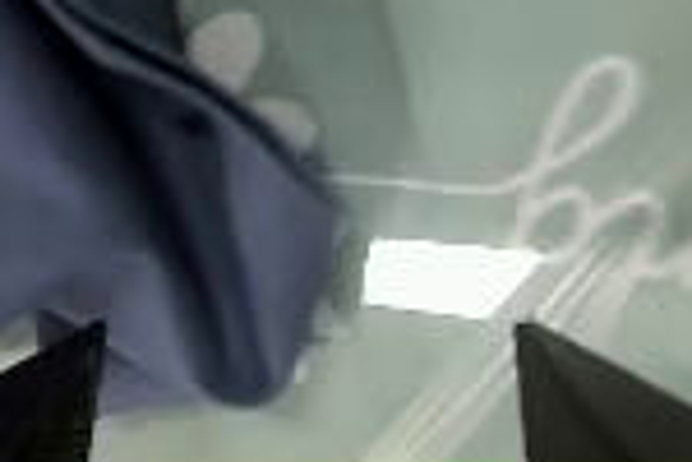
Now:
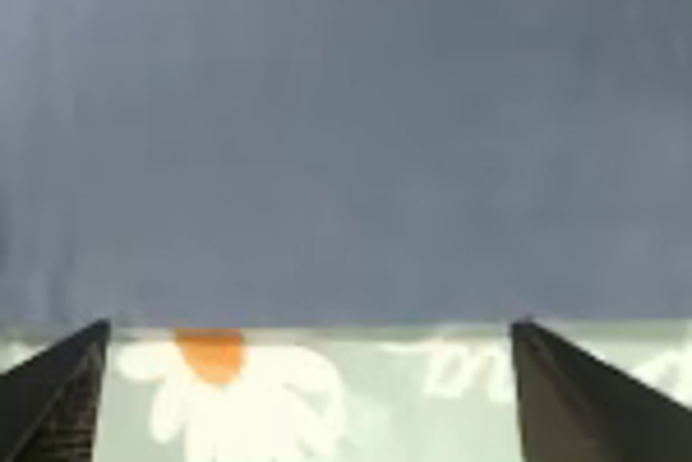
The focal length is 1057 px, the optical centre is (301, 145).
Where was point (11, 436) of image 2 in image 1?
on the gripper
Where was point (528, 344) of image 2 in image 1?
on the gripper
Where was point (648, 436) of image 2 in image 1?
on the gripper
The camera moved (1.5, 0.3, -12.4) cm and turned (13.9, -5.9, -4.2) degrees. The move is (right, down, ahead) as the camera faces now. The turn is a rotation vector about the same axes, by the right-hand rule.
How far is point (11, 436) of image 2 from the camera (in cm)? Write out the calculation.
In image 1: it moves with the camera, so can't triangulate
Depth ≈ 14.5 cm
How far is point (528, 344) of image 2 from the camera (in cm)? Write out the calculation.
In image 1: it moves with the camera, so can't triangulate
Depth ≈ 18.6 cm
